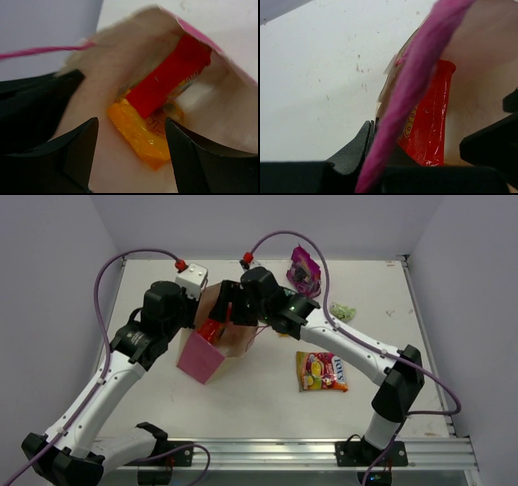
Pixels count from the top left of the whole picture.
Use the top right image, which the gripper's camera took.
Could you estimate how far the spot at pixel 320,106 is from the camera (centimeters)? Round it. Roughly 46 centimeters
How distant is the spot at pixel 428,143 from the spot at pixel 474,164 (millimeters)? Roughly 120 millimeters
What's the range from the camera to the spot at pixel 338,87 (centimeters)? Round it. Roughly 46 centimeters
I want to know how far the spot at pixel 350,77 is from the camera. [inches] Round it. Roughly 18 inches
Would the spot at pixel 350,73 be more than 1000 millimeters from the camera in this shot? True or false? False
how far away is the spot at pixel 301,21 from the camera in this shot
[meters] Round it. Roughly 0.53 meters
